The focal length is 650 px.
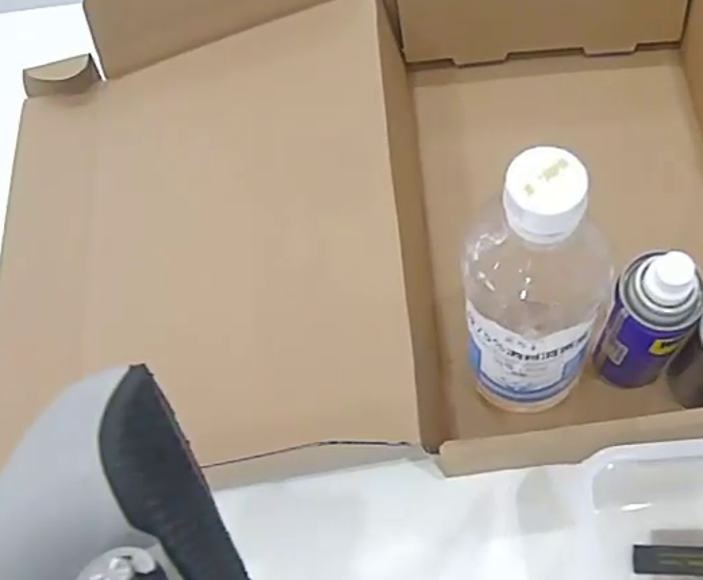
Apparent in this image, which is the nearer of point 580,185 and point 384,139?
point 580,185

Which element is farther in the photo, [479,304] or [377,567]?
[377,567]

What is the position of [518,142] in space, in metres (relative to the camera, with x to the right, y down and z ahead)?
(0.115, -0.103, 0.456)

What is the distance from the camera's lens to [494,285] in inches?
10.44

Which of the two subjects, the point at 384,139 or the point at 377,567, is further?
the point at 384,139

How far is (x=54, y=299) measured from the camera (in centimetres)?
45.6

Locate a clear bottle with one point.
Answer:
(527, 281)

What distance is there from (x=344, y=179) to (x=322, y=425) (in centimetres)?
14.5

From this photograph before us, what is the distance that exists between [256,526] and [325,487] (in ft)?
0.147

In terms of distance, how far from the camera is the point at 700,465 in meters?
0.336

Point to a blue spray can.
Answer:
(649, 314)

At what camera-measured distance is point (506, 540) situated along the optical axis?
346mm

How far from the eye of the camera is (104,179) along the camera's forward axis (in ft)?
1.595

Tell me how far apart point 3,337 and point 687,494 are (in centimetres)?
43.1

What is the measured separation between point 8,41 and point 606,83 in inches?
17.77

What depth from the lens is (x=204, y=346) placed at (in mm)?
396

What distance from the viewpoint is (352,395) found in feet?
1.123

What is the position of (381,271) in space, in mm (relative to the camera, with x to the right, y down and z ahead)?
(17, -10, 363)

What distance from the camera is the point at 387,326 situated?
13.72 inches
